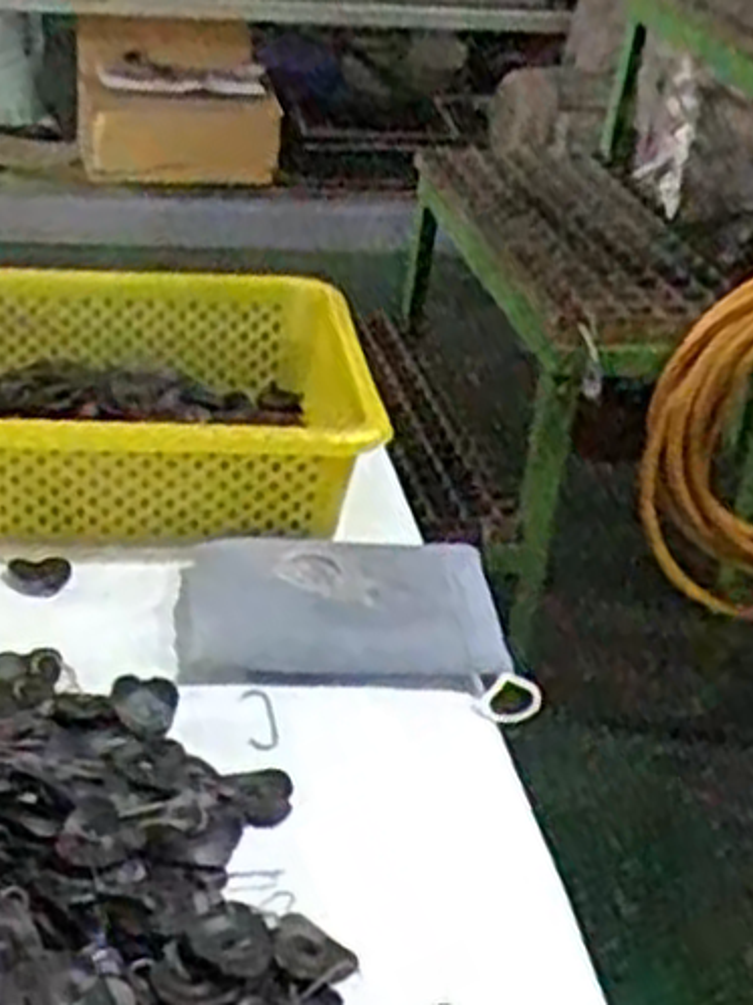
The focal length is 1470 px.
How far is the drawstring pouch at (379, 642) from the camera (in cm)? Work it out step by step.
Opposite edges: (174, 644), (542, 692)
Physical size ≈ 20.1 cm
Apparent size = sqrt((542 - 174)^2 + (692 - 644)^2) = 371 px
Distance from the camera = focal length * physical size / apparent size = 1470 * 20.1 / 371 = 79.6 cm
